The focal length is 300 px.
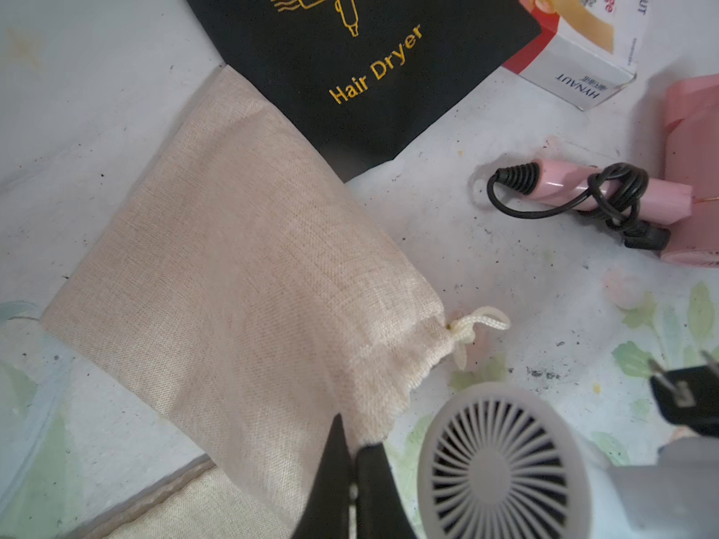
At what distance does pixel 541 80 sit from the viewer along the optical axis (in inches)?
10.74

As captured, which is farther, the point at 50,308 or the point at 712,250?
the point at 712,250

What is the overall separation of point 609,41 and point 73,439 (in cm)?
48.8

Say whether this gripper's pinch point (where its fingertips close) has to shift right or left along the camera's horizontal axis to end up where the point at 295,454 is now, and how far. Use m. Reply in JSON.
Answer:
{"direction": "left", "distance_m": 0.026}

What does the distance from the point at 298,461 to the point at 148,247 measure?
167 mm

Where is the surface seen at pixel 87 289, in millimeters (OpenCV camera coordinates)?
(-186, 12, 204)

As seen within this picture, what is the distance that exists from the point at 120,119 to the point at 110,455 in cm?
22.3

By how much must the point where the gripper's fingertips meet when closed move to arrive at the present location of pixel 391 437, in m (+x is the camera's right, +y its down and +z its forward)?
(0.025, 0.072, 0.139)

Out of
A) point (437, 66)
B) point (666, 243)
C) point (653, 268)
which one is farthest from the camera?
point (653, 268)

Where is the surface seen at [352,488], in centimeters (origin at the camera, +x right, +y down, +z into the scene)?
(-0.2, 5.0, 7.5)

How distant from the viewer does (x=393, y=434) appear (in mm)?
236

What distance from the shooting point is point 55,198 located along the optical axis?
21.1cm

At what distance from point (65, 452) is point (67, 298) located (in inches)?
3.76

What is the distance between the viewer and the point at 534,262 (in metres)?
0.267

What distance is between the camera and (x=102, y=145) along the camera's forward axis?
0.715 feet

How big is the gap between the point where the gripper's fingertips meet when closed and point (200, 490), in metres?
0.180

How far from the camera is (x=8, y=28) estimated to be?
21.4cm

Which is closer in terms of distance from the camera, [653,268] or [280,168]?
[280,168]

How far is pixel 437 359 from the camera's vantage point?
0.357ft

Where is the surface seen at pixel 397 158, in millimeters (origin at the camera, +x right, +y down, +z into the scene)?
(31, -88, 253)

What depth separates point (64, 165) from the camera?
0.700 ft

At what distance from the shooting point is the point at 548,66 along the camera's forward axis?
26.0 centimetres

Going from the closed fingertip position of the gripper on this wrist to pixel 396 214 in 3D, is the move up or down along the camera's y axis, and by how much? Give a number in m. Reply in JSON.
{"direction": "up", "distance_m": 0.091}

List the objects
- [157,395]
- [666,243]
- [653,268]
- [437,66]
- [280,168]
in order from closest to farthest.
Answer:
1. [280,168]
2. [157,395]
3. [437,66]
4. [666,243]
5. [653,268]

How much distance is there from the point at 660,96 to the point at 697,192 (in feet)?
0.396

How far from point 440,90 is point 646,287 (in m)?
0.255

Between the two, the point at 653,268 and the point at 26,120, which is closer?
the point at 26,120
